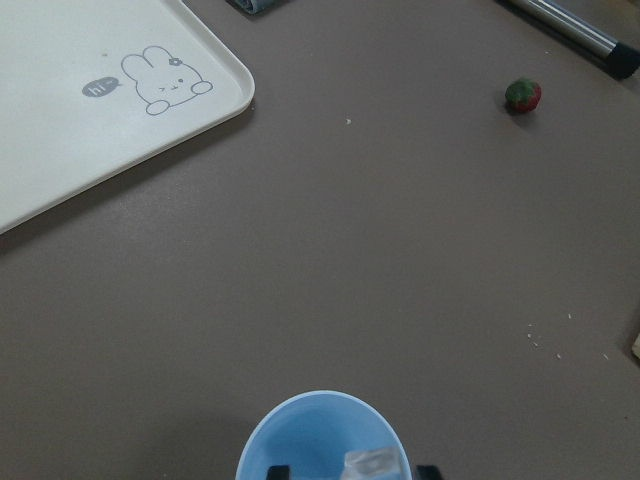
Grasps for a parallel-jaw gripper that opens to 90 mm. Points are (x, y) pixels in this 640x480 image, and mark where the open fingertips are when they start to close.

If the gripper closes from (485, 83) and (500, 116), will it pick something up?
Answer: No

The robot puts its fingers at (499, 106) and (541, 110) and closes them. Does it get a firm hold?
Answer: Yes

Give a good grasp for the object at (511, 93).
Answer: [[495, 85], [539, 118]]

